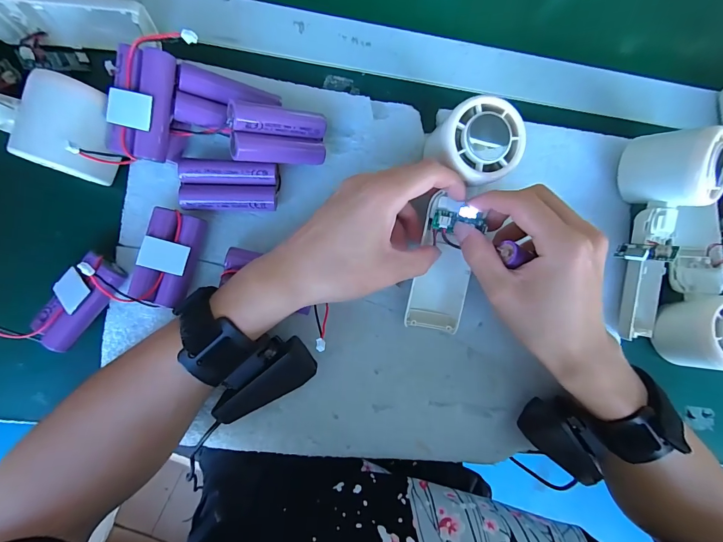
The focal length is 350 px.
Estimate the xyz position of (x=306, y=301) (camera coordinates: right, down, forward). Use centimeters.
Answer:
(-3.3, 1.8, 20.9)

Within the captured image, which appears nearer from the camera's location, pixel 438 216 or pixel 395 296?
pixel 438 216

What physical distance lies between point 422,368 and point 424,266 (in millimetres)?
92

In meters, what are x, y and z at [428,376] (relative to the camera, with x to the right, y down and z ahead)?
(0.053, 0.084, 0.281)

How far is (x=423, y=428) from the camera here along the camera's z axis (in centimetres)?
27.9

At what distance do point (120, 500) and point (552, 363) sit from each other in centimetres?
29.8

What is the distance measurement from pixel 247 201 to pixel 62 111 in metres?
0.117

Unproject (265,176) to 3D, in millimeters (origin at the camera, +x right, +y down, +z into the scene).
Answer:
(-68, -67, 249)

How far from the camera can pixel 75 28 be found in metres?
0.257

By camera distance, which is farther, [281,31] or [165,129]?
[281,31]

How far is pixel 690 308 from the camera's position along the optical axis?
0.928ft

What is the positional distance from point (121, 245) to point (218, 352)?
12.7 cm

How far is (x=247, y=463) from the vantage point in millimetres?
395

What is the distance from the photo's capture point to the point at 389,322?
28.1 cm

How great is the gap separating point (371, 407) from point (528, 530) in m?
0.133

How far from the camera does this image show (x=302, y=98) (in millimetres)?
267

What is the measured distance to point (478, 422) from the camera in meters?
0.286

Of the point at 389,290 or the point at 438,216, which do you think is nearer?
the point at 438,216

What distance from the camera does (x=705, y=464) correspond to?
262mm

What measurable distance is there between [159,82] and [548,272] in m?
0.264

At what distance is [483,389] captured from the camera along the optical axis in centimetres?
28.8
